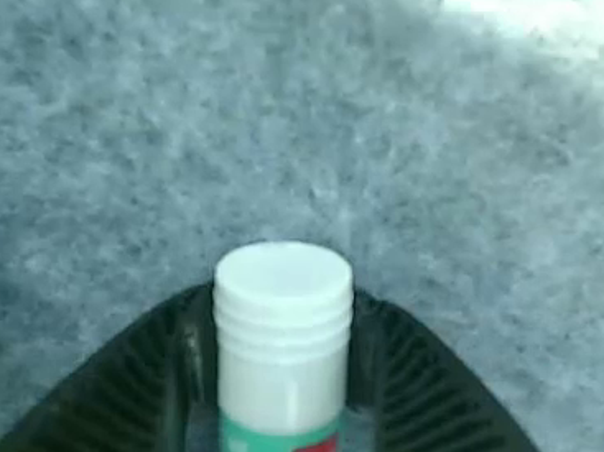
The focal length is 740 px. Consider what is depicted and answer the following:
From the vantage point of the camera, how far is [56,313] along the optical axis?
0.403 ft

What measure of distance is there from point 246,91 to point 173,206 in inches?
0.85

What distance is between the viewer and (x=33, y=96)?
0.108m

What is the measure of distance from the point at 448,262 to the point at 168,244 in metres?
0.044

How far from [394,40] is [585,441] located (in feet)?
0.253

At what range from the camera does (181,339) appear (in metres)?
0.110

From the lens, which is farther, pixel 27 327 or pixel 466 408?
pixel 27 327

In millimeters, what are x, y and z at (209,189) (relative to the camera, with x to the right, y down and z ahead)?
(-14, -6, 114)

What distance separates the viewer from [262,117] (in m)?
0.109

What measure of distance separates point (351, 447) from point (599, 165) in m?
0.061

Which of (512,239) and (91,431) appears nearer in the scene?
(91,431)

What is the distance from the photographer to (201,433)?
5.19 inches

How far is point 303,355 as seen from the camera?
10.7cm

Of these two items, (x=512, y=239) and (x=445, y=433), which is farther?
(x=512, y=239)

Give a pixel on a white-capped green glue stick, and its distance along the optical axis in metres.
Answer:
(283,392), 0.108 metres

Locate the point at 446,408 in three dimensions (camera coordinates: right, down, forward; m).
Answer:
(0.019, 0.024, 0.098)

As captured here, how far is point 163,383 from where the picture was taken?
101 mm

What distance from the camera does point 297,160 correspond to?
0.111m
